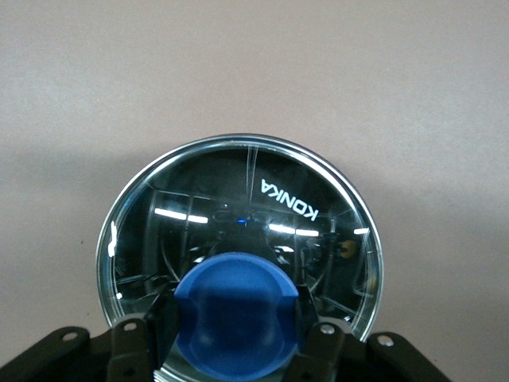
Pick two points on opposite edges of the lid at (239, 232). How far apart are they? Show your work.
Actual size ≈ 16.1 cm
Endpoints: (103, 224), (379, 242)
Apparent size = sqrt((379 - 103)^2 + (242 - 224)^2) = 277 px
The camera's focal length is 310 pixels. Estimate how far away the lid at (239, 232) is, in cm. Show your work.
Distance from the camera = focal length * actual size / apparent size = 310 * 16.1 / 277 = 18.0 cm
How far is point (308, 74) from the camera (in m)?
0.251
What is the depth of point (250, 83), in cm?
25.2
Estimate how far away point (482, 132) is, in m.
0.257
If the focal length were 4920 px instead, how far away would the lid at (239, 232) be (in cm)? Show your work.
Distance from the camera = focal length * actual size / apparent size = 4920 * 16.1 / 277 = 286.0 cm
